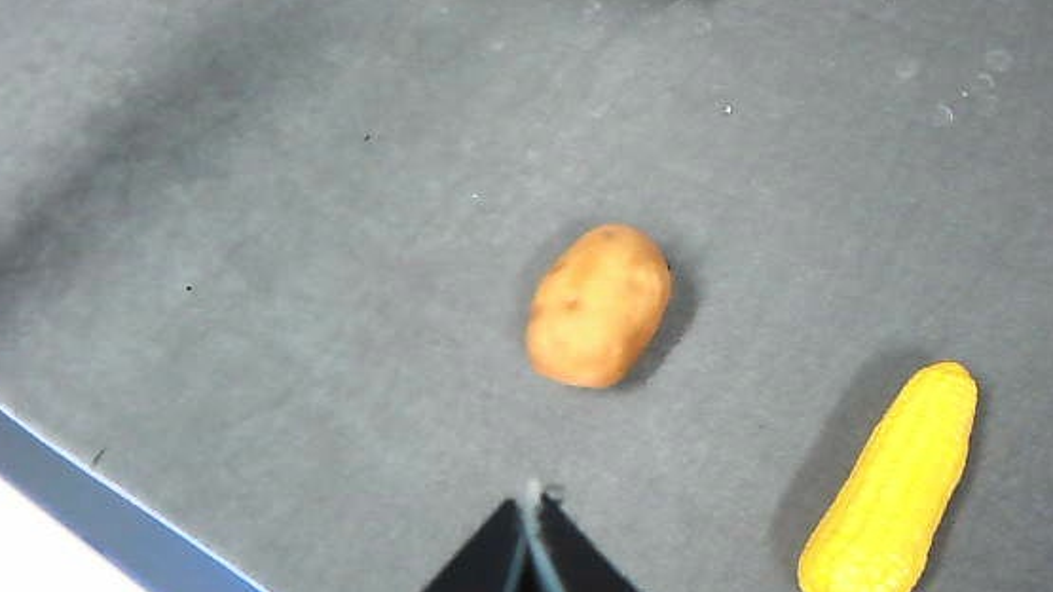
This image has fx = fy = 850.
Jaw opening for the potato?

2.4 inches

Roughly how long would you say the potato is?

3.4 inches

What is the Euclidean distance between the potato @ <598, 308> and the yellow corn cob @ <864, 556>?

6.2 inches

